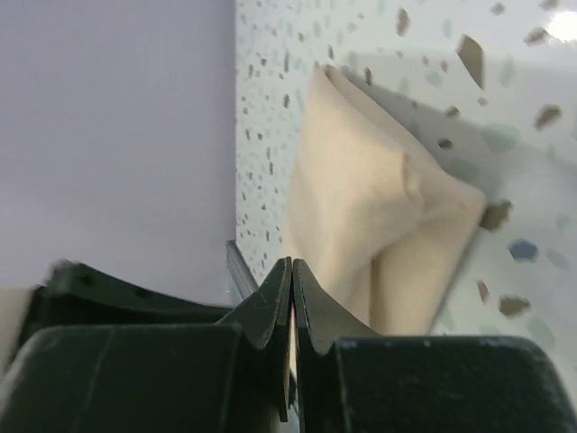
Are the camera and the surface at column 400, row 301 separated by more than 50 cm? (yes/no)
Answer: no
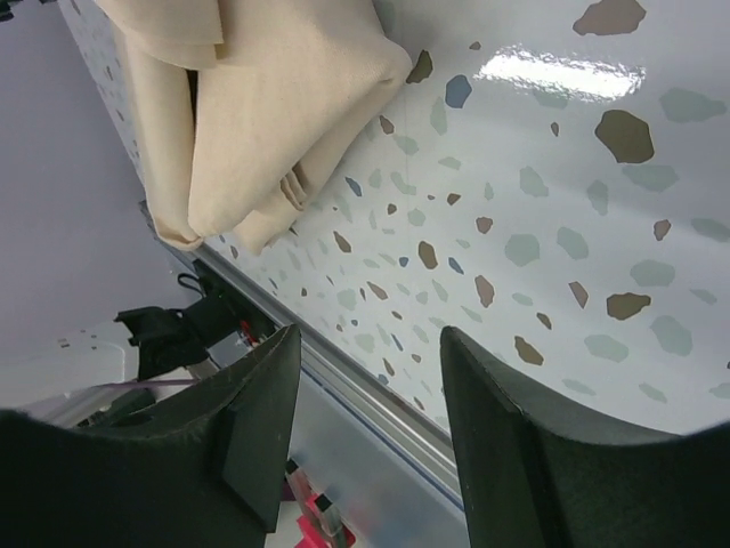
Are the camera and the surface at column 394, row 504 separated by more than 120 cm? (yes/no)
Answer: no
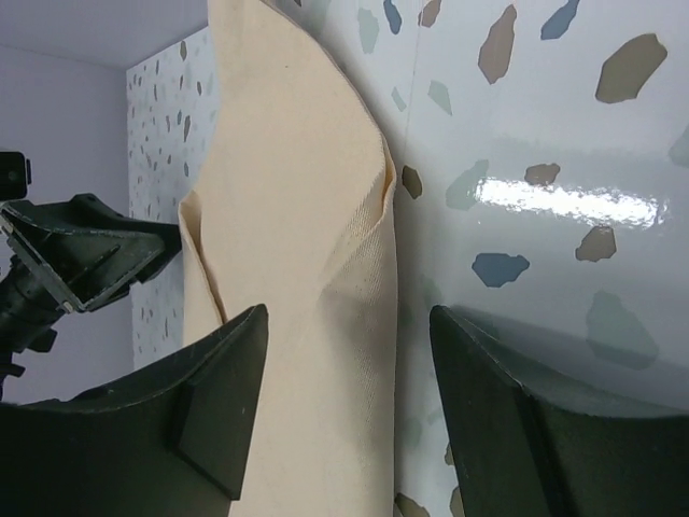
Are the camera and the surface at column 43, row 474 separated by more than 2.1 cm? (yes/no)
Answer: yes
